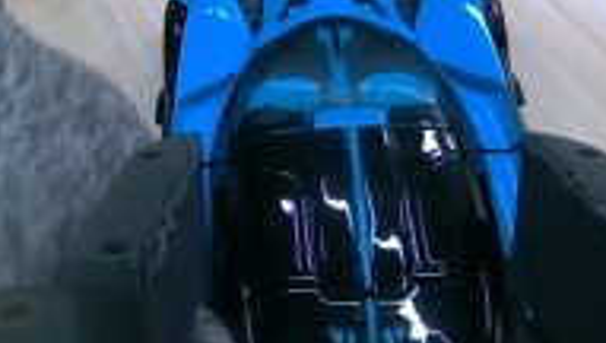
how far between pixel (464,55) and the blue toy car at pixel (344,68)
Report lengths in centimeters. roughly 2.2 centimetres
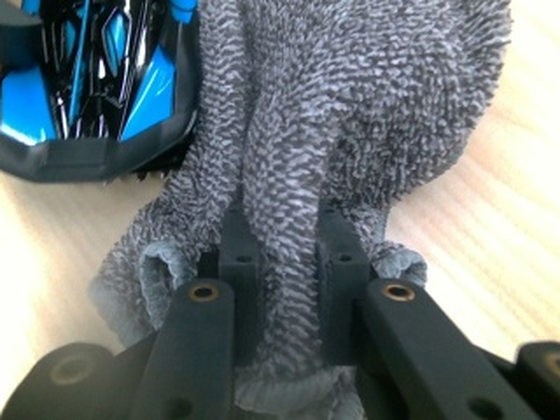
how far between pixel (354,328) and the car at pixel (81,97)
Report lengths in centimeters. roughly 9.6 centimetres
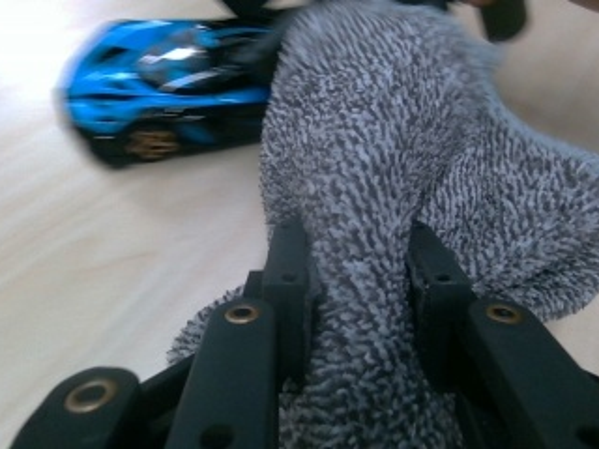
how far between pixel (487,169) and the grey cloth at pixel (437,159)
Report lengths in centimeters. roughly 1.3 centimetres
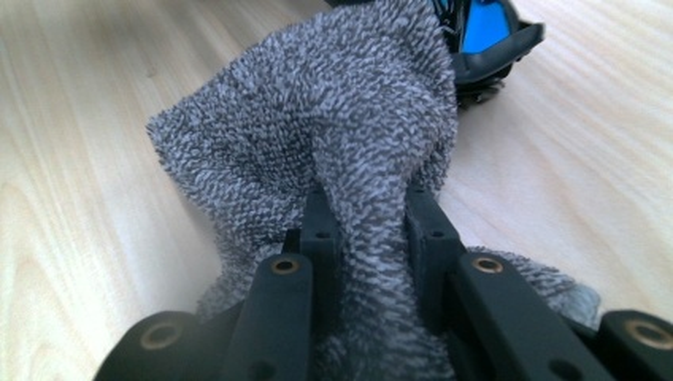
how far between pixel (570,15) and the grey terry cloth at pixel (334,119)
Report lengths in centimeters. roughly 13.8 centimetres
